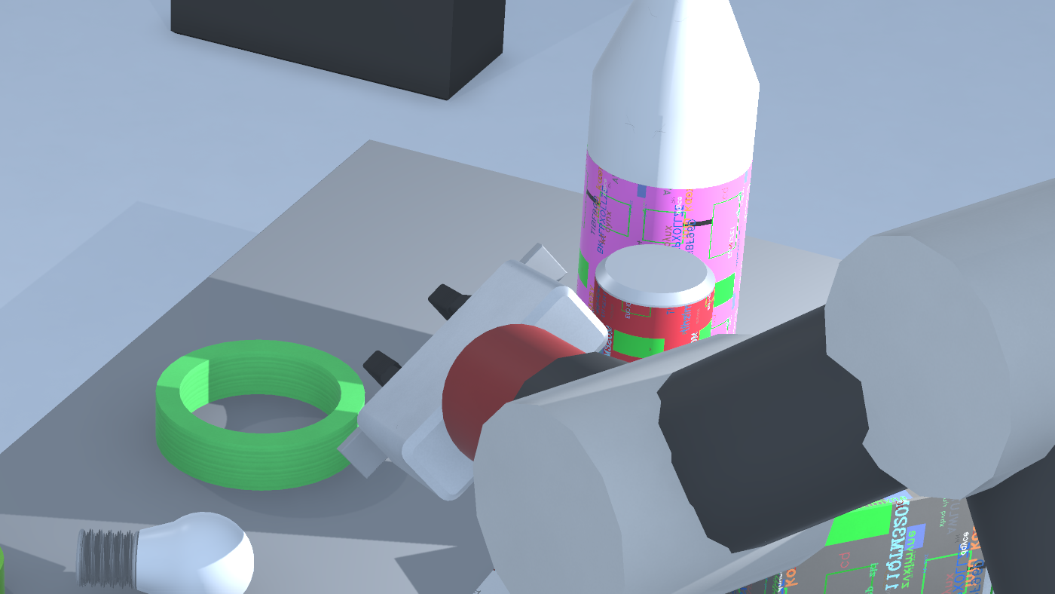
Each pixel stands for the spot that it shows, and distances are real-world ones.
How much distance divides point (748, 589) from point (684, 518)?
0.246 m

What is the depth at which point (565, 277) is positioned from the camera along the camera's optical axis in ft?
5.707

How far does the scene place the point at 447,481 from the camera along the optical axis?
1398 mm

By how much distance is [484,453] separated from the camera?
1263 millimetres

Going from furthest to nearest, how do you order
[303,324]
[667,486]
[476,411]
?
[303,324]
[476,411]
[667,486]

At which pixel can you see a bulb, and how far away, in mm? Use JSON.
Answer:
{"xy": [169, 557], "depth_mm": 1432}

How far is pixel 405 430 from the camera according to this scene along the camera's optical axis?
4.586 feet

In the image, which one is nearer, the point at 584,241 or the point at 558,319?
the point at 558,319

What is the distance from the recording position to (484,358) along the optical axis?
1.366 m

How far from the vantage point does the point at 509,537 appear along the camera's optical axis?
4.146 feet

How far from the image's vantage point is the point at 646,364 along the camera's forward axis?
1262mm

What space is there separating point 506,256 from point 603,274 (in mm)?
296

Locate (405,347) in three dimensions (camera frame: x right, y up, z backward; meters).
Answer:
(-0.061, -0.025, -1.667)

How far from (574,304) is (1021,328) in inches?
12.93

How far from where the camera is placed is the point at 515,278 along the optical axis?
1434 mm

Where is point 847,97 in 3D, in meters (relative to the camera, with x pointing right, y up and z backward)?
(0.362, 0.225, -3.784)

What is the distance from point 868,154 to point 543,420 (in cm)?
247.0
